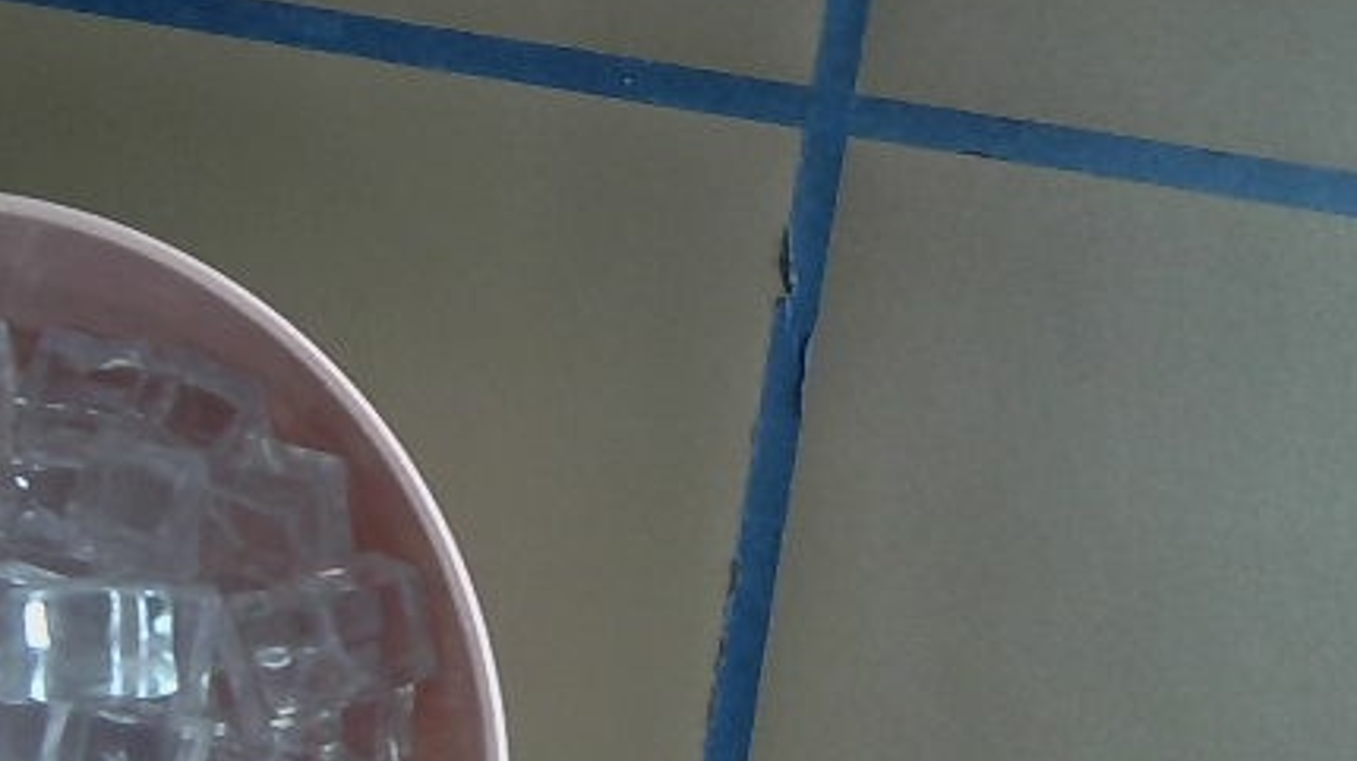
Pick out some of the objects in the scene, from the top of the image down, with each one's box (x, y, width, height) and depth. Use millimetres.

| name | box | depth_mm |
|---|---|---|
| clear plastic cube | [66, 439, 142, 142] | 289 |
| clear plastic cube | [202, 439, 151, 148] | 290 |
| clear plastic cube | [0, 581, 189, 120] | 284 |

